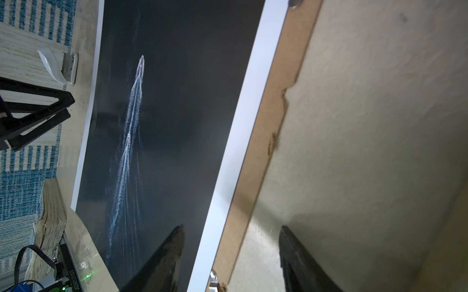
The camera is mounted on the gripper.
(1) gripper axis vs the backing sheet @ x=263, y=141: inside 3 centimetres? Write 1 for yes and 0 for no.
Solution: 0
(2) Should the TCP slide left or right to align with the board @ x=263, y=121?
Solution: right
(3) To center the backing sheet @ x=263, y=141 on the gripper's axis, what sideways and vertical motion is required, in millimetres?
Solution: right by 22, then up by 41
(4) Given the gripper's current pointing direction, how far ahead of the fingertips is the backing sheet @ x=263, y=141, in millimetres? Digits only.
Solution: 34
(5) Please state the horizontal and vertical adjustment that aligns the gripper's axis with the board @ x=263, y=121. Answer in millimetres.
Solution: right by 22, then up by 52
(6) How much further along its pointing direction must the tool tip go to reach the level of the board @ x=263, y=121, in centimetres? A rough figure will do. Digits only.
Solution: 4
